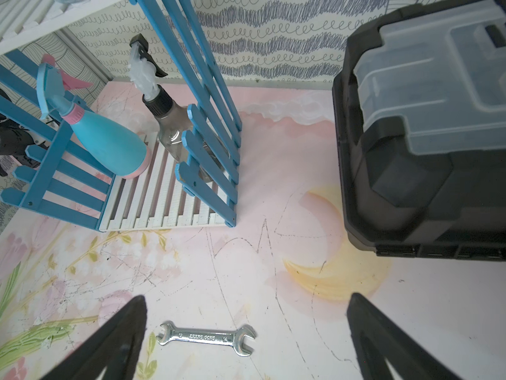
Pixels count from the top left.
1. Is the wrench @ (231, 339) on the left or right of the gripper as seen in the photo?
left
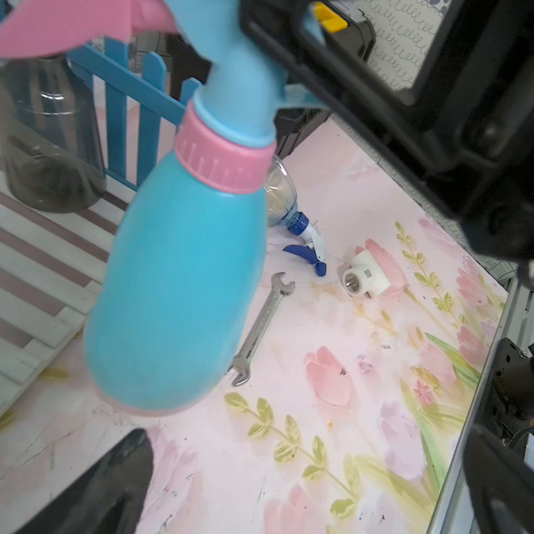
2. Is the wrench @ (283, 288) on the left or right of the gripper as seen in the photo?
left
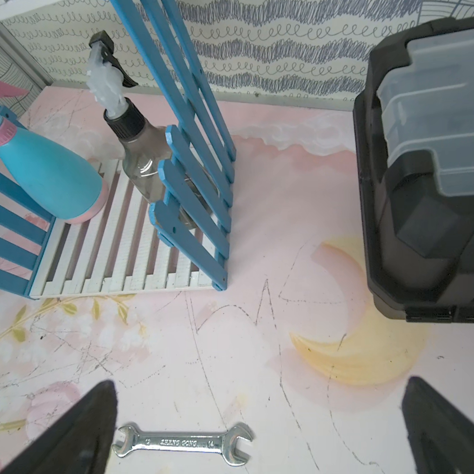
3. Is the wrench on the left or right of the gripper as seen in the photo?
left
